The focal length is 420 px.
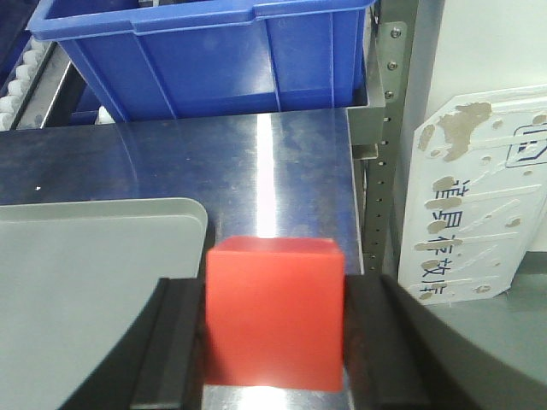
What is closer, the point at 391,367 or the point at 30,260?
the point at 391,367

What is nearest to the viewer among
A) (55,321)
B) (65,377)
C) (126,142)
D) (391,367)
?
(391,367)

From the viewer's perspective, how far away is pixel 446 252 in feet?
3.336

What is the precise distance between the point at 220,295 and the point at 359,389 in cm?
3.7

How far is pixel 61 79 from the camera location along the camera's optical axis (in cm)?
62.9

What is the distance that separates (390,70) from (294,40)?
235 millimetres

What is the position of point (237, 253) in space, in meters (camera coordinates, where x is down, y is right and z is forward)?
(0.015, -0.008, 0.101)

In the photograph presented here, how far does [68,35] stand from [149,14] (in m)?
0.088

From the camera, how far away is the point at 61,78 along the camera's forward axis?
630 mm

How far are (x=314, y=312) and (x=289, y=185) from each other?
1.067 feet

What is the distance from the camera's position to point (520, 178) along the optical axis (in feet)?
2.799

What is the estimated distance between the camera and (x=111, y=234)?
1.340 ft

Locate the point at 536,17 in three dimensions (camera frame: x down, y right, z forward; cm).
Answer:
(-25.8, 39.4, 63.8)

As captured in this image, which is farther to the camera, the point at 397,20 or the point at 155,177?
the point at 397,20

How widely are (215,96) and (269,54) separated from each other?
94 mm

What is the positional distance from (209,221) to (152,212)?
0.058 metres

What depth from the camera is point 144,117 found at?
538mm

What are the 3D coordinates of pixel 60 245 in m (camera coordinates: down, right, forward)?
(0.054, -0.205, 0.412)

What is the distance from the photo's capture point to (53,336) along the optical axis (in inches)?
13.72

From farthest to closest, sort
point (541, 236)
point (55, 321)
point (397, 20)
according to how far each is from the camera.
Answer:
point (541, 236)
point (397, 20)
point (55, 321)

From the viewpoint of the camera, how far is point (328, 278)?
0.329 ft

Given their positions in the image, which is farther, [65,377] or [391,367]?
[65,377]

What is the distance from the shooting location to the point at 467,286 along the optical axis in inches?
44.37
